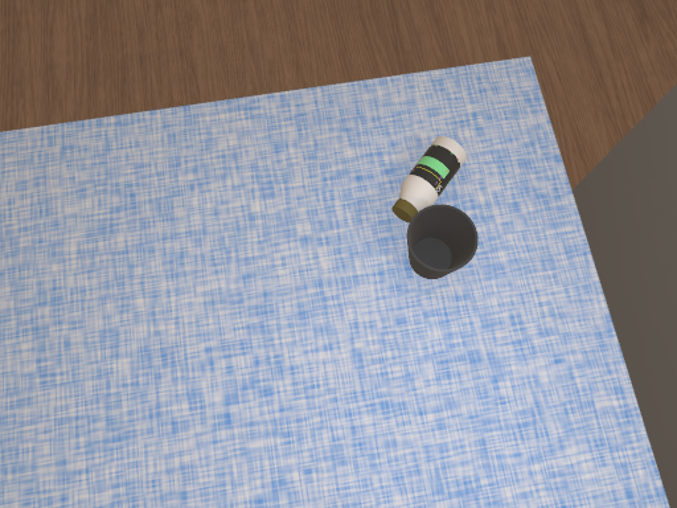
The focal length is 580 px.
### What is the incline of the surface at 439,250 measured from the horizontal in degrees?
1°.

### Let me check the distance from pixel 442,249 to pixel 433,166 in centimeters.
10.3 cm.

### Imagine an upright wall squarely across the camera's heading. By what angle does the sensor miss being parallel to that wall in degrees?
73°.

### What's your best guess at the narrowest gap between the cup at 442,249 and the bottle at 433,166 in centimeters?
1.5 cm.

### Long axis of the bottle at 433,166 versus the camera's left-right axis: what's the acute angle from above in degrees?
54°.

